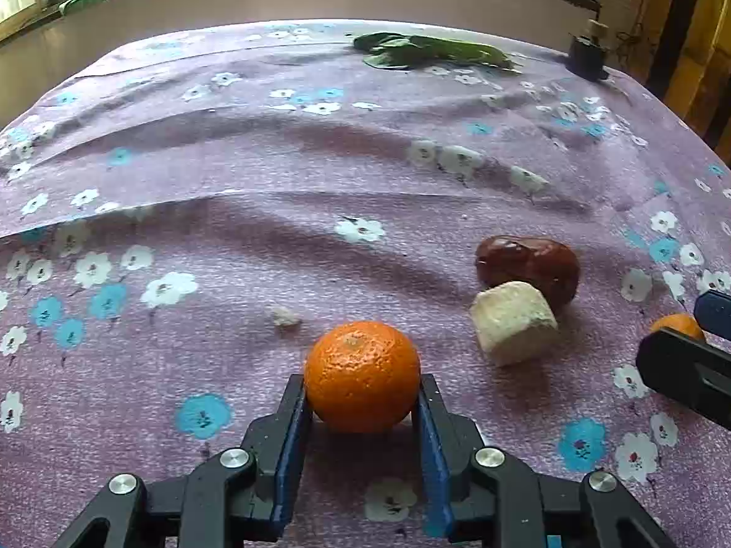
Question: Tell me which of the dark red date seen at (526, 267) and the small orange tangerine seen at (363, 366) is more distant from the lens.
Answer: dark red date

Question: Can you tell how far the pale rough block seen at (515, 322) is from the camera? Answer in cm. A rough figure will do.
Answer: 13

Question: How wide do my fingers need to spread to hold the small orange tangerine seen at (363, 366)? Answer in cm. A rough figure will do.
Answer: 3

